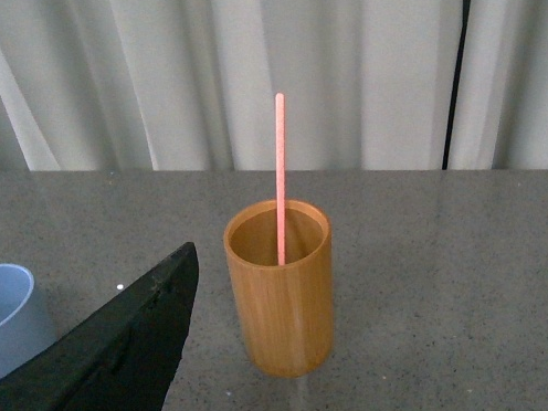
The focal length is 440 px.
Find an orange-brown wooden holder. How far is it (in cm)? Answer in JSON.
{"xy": [283, 301], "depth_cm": 31.5}
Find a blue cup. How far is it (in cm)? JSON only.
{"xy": [18, 330], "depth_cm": 30.5}
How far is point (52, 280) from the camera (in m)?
0.469
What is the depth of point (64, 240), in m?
0.523
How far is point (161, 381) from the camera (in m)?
0.084
